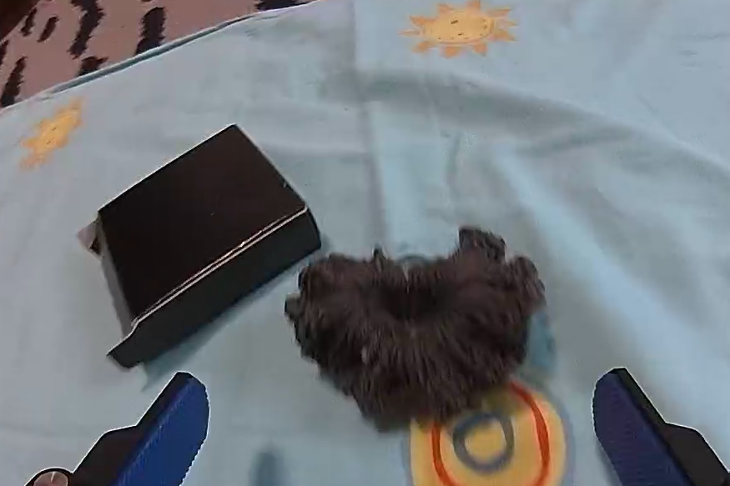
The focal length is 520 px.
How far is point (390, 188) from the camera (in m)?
0.19
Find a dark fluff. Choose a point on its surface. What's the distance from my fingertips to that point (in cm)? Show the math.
Where the fingertips would meet: pixel (400, 383), depth ≈ 12.9 cm
Dark fluff: pixel (415, 323), depth ≈ 12.5 cm
Ahead = object depth - fingertip depth = 12.5 - 12.9 = -0.4 cm
Right of the fingertips ≈ 0.4 cm
Down from the fingertips ≈ -1.7 cm
Total distance = √(ahead² + right² + down²) = √((-0.4)² + 0.4² + (-1.7)²) = 1.8 cm
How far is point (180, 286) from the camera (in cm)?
15.6
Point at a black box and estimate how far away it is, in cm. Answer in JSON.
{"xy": [207, 235], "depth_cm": 16.7}
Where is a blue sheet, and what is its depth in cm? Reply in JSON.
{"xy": [649, 160], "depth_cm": 16.5}
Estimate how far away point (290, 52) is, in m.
0.28
